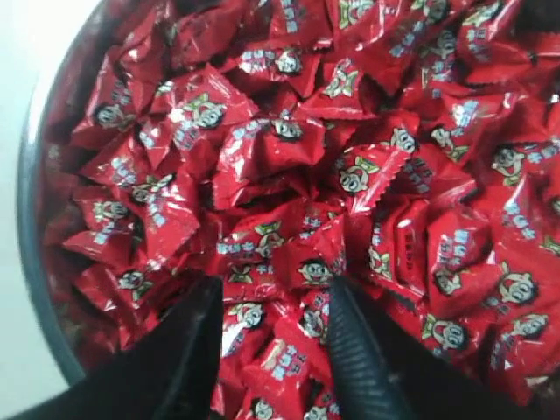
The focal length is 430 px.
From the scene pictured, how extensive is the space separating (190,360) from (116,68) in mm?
134

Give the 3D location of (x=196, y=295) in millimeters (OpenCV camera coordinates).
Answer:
(-19, 24, 102)

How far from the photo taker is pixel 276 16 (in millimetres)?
169

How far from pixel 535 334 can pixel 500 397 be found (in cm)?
9.3

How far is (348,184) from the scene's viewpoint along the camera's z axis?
6.25 inches

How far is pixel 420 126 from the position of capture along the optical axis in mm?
159

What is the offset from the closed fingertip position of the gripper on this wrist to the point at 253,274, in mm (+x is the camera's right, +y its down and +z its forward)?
(-10, 1, 52)

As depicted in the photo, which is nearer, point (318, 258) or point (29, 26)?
point (318, 258)

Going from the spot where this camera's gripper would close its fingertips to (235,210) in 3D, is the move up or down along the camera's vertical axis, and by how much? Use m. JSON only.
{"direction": "up", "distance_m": 0.025}

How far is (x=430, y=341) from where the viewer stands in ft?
0.495

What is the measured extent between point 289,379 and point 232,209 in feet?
0.224

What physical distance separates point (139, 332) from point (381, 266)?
4.03 inches

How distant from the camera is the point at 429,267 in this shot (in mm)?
154

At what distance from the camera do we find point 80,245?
0.588ft

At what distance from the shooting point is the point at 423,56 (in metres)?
0.159

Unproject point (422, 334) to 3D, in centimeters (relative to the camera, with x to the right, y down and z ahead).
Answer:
(5.1, 5.1, 15.4)

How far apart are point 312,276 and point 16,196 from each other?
124 millimetres

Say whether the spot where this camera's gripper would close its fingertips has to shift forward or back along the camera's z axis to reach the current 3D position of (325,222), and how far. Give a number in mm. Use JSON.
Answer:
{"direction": "forward", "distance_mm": 43}

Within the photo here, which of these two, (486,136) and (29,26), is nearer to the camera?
(486,136)

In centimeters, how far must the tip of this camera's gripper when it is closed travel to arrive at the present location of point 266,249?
4.0

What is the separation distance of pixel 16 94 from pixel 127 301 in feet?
0.409

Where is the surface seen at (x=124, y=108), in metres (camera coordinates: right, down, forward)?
(-0.065, -0.035, 0.182)

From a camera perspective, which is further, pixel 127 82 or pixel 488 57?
pixel 127 82

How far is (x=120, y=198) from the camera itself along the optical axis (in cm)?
18.8

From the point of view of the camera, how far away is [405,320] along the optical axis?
160mm

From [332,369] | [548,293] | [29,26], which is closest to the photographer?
[332,369]

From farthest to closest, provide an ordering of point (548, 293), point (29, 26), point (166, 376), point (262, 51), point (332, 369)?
point (29, 26) > point (262, 51) > point (548, 293) > point (332, 369) > point (166, 376)
